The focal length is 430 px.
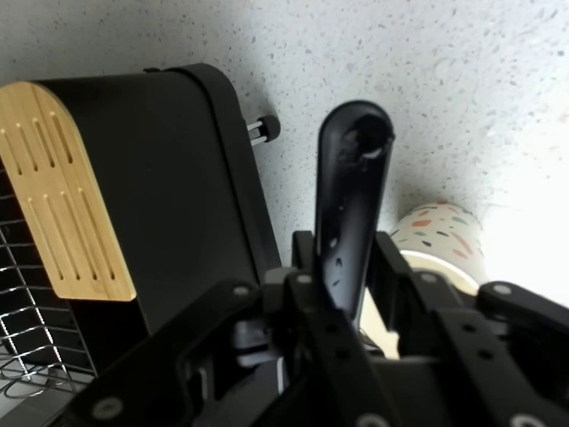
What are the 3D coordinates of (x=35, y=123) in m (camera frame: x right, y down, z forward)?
(-0.113, -0.041, 0.192)

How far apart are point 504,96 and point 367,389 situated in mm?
255

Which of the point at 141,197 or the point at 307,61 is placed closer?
the point at 141,197

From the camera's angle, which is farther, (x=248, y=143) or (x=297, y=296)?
(x=248, y=143)

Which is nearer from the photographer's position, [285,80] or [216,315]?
[216,315]

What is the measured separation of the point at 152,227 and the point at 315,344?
0.15 meters

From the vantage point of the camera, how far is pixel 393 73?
0.30 m

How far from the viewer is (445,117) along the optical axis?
0.972 ft

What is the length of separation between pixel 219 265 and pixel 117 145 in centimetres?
9.9

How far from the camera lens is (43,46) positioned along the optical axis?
435 millimetres

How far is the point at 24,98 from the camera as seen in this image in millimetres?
189

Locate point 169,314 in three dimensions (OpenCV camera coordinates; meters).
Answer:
(-0.061, 0.053, 0.225)

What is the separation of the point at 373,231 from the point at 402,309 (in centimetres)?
2.6

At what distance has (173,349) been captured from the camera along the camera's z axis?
9.5 centimetres

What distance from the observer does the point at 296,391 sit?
3.44 inches

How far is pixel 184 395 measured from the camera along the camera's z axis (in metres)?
0.09

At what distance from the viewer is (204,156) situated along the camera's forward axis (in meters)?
0.26
